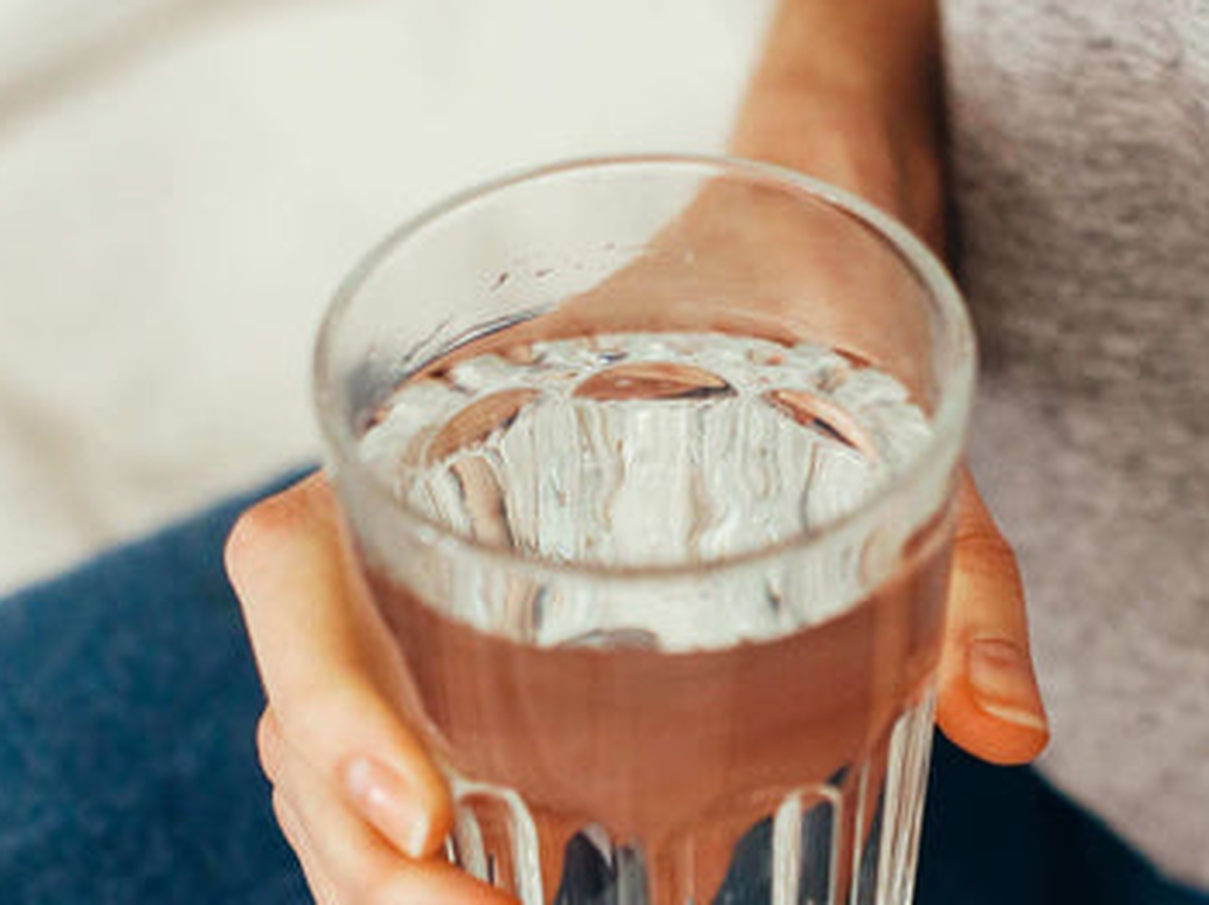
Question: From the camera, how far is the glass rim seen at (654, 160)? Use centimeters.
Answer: 40.7 cm.

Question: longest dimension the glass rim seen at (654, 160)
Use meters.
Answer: 0.086 m.

